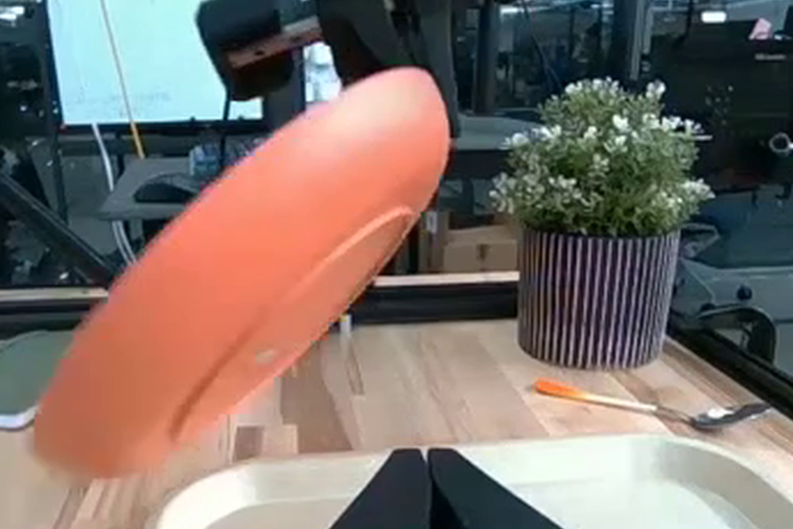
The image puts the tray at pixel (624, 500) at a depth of 469 mm.
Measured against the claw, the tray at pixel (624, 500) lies right.
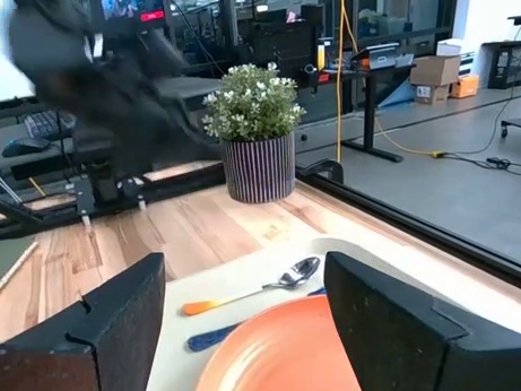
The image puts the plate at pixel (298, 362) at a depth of 350 mm.
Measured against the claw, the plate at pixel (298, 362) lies right.
